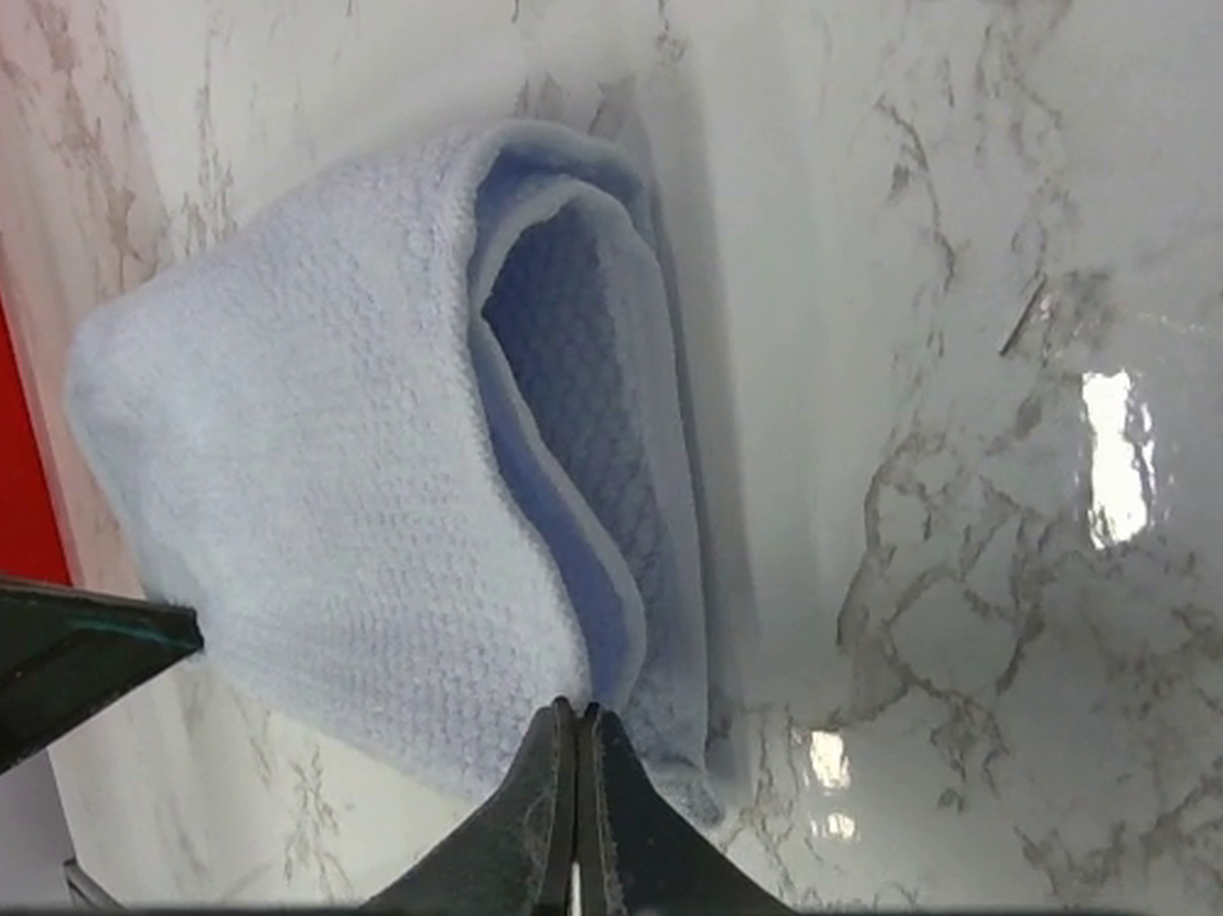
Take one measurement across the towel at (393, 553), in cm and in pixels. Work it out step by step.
Physical size: about 11.7 cm
Edges: (345, 164), (422, 780)
Size in pixels = sqrt((422 - 345)^2 + (780 - 164)^2) = 621 px
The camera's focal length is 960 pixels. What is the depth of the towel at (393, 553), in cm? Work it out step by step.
Distance = focal length * physical size / size in pixels = 960 * 11.7 / 621 = 18.1 cm
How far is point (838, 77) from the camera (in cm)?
12.0
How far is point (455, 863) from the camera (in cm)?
8.6
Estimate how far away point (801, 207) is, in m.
0.128
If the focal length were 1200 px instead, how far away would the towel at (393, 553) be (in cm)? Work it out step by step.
Distance = focal length * physical size / size in pixels = 1200 * 11.7 / 621 = 22.6 cm
